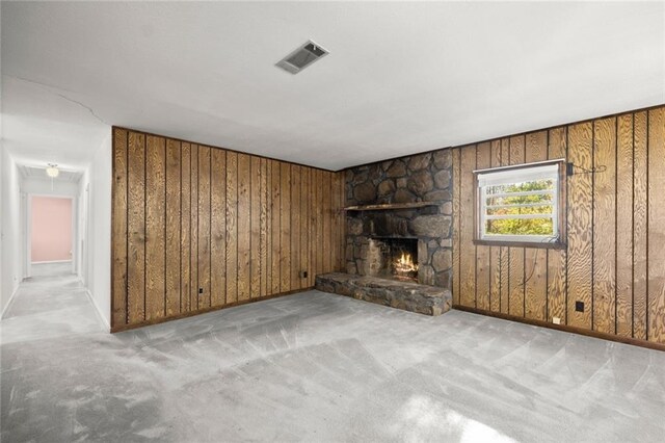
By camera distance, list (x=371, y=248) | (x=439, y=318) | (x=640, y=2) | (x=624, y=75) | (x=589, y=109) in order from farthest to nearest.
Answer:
(x=371, y=248), (x=439, y=318), (x=589, y=109), (x=624, y=75), (x=640, y=2)

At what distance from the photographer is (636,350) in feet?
9.11

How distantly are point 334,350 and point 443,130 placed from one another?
2755mm

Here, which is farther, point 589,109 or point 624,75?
point 589,109

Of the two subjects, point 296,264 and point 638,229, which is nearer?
point 638,229

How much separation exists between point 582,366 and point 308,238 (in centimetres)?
408

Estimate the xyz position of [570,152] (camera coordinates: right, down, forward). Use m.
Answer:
(2.68, -0.78, 3.30)

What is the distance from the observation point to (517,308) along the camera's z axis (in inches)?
143

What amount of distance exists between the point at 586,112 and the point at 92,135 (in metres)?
5.58

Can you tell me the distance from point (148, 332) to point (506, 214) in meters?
4.59

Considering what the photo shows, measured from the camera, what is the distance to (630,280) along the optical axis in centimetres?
296

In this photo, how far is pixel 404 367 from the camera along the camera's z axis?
244 centimetres

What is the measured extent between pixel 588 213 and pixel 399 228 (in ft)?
7.89

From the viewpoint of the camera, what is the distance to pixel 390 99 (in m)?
2.65

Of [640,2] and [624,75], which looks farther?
[624,75]

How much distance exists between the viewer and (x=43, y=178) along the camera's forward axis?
6.80m

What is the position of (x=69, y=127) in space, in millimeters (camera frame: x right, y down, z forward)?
(-2991, -1068, 3330)

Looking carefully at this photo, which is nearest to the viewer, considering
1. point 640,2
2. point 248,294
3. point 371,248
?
point 640,2

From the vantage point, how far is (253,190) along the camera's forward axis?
4.67 metres

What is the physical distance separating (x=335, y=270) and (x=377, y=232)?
127cm

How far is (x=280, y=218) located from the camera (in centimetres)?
506

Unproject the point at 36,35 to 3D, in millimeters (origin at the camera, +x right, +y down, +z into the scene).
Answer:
(-1758, -1103, 1744)

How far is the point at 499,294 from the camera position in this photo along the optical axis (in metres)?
3.80
